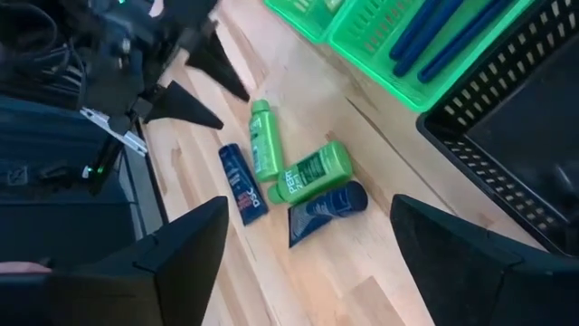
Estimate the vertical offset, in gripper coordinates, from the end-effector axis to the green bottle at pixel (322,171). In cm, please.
5.2 down

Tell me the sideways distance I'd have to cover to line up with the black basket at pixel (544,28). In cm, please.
14.4 to the right

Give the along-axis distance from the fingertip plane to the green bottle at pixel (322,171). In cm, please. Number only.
16.4

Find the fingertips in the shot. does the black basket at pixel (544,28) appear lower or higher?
higher

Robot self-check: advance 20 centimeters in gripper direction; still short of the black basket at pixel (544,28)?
no

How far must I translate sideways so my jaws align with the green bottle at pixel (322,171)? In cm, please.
2.3 to the right

